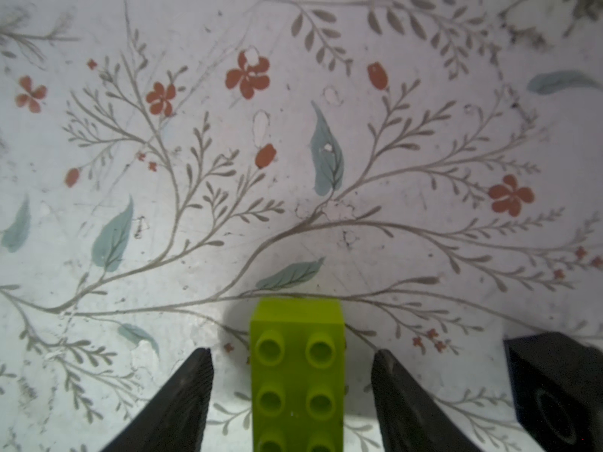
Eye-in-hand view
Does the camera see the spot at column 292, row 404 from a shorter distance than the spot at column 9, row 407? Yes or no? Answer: yes
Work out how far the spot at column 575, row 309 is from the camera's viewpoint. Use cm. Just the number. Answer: 9.8
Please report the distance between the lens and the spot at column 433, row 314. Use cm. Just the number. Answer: 10.1
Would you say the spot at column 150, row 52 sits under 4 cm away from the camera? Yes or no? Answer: no
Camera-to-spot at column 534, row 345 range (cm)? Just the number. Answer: 9.3
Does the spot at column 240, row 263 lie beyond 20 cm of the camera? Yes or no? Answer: no
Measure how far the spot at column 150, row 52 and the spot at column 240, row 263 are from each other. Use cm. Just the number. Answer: 8.7
